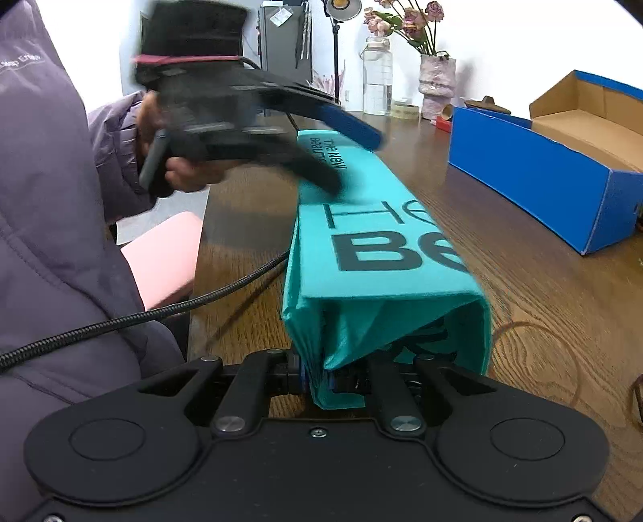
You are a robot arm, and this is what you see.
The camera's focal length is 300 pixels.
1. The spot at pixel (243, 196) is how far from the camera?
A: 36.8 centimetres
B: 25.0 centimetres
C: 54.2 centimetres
A: 36.8 centimetres
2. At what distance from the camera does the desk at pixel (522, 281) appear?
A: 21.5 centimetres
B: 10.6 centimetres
A: 21.5 centimetres
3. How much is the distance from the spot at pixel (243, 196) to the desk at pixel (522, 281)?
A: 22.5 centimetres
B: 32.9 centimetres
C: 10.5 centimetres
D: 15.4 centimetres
B: 32.9 centimetres
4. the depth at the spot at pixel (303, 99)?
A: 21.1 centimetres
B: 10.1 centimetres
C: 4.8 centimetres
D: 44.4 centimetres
A: 21.1 centimetres
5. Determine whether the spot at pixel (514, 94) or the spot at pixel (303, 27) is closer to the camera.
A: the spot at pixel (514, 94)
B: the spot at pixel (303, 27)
A: the spot at pixel (514, 94)
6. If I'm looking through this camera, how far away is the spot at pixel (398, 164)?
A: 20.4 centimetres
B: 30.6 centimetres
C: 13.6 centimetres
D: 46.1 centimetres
D: 46.1 centimetres
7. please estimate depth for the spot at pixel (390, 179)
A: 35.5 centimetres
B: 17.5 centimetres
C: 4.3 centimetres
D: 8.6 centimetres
B: 17.5 centimetres
